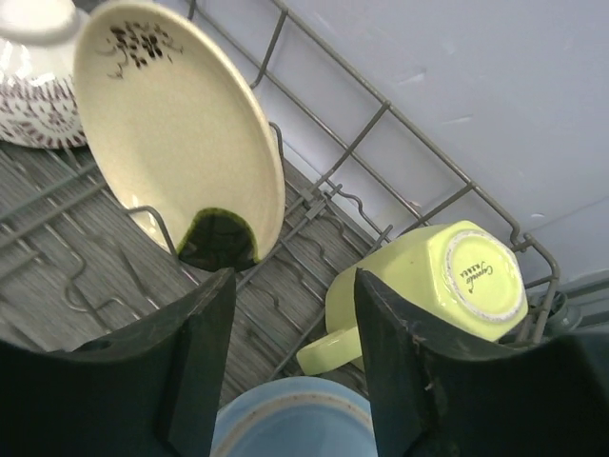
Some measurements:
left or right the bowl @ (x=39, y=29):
Left.
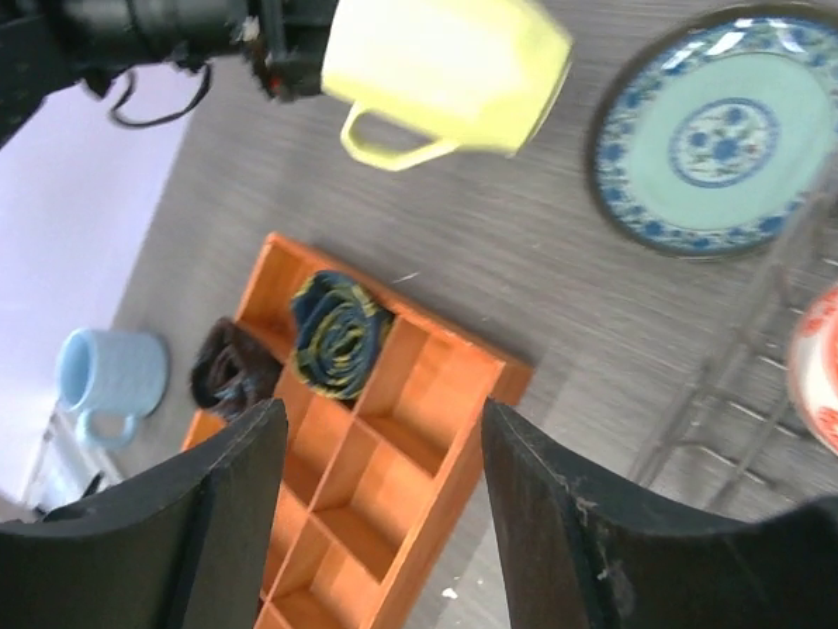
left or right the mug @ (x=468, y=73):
Right.
